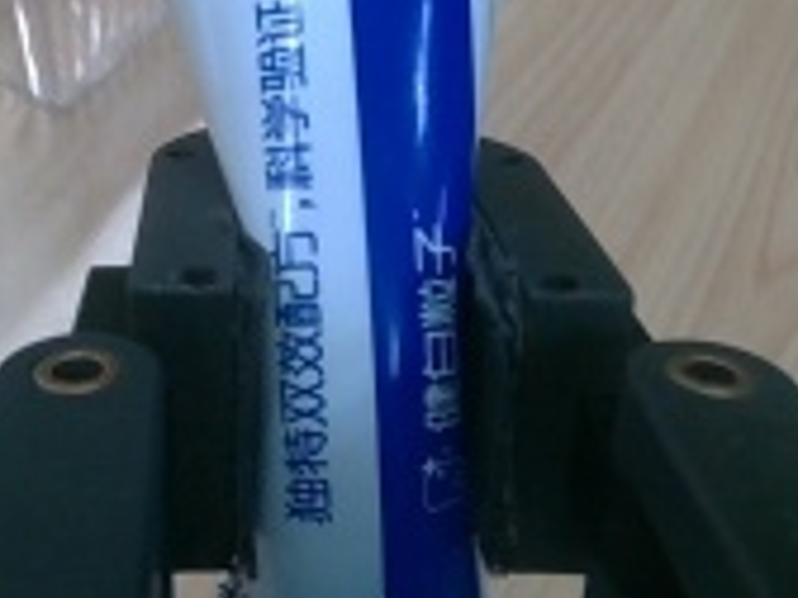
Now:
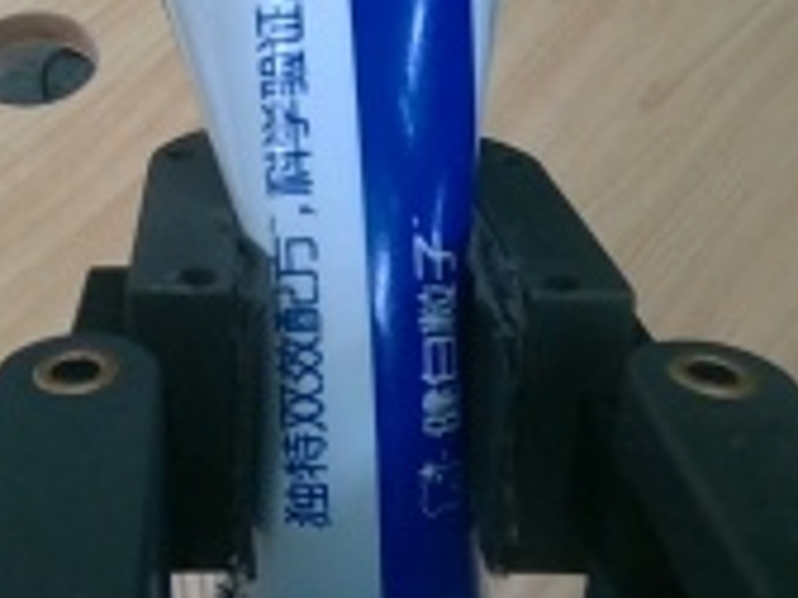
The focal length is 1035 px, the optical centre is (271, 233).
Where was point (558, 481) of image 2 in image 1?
on the gripper
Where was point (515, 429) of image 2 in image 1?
on the gripper
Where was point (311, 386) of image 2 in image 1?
moved
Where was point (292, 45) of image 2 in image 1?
moved
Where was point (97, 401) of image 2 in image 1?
on the gripper
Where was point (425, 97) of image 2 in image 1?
moved
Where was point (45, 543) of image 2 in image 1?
on the gripper
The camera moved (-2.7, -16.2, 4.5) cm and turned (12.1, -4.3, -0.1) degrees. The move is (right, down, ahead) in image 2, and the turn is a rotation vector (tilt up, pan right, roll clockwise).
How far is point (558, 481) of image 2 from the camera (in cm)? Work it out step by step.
Same point in image 1: it moves with the camera, so can't triangulate
Estimated depth: about 8.3 cm
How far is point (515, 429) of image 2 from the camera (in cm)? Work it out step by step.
Same point in image 1: it moves with the camera, so can't triangulate
Estimated depth: about 8.2 cm
